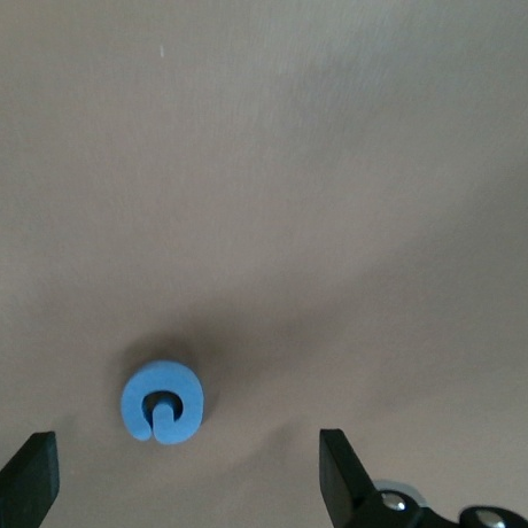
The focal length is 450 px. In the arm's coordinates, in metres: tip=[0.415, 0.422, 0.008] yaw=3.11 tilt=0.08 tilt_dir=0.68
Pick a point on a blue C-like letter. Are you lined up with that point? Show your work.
Blue C-like letter: pixel (161, 375)
Where the gripper would land: (190, 431)
Gap right in the picture ≈ -0.011 m
Gap up in the picture ≈ 0.022 m
Picture right, in the arm's axes = (cos(yaw), sin(yaw)) = (cos(3.11), sin(3.11)) = (-1.000, 0.032)
Picture up, in the arm's axes = (-sin(yaw), cos(yaw)) = (-0.032, -1.000)
Move = gap right × picture right + gap up × picture up = -0.011 × (-1.000, 0.032) + 0.022 × (-0.032, -1.000) = (0.010, -0.022) m
Target = tip + move = (0.415, 0.422) + (0.010, -0.022) = (0.425, 0.400) m
Length of the move = √(0.010² + (-0.022)²) = 0.024 m
Lined up (within 0.02 m)? 0.024 ≥ 0.02, so no
